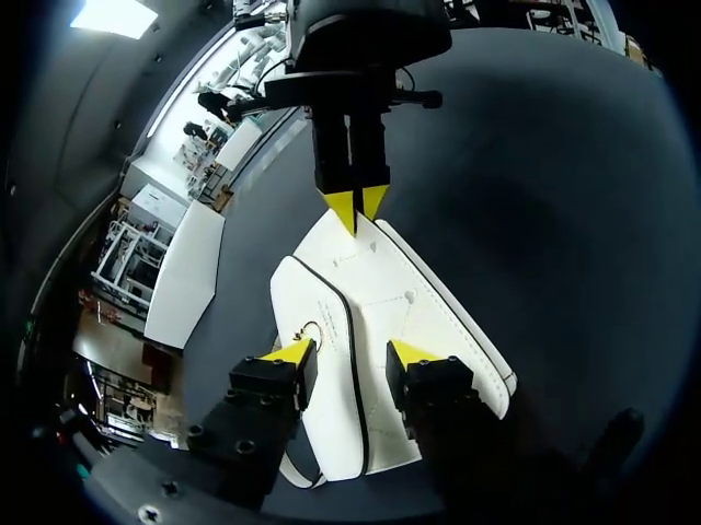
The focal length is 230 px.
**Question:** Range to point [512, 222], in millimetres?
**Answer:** 150 mm

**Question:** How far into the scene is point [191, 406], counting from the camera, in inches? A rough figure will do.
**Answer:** 15 in

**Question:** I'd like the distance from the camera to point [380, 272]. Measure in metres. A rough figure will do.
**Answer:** 0.15 m

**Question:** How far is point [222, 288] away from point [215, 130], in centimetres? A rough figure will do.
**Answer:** 520 cm

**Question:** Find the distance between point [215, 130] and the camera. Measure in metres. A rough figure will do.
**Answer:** 3.86 m

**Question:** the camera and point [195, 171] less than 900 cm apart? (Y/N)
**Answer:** Y

